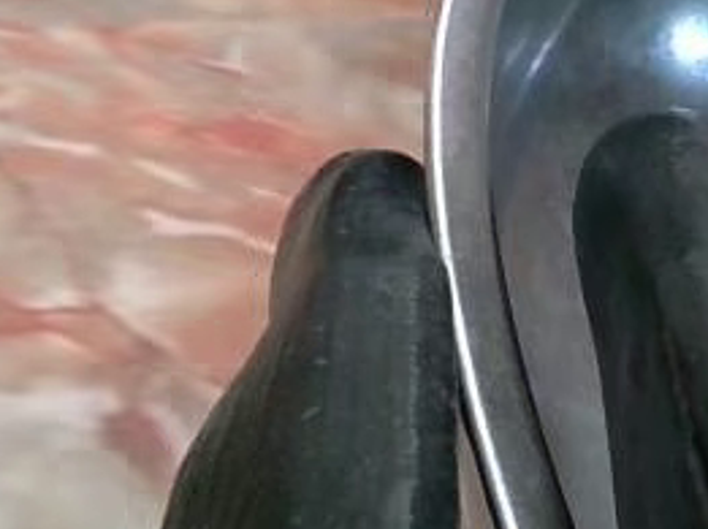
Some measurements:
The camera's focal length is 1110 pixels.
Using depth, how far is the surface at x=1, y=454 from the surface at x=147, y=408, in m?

0.037 metres

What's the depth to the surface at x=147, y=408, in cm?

The surface at x=147, y=408 sits about 28.4 centimetres away.

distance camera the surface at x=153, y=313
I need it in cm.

Around 31.2 centimetres.

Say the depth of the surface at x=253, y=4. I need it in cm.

About 50.5 centimetres.

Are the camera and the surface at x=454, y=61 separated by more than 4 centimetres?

Yep

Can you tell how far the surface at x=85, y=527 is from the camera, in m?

I'd say 0.252 metres.

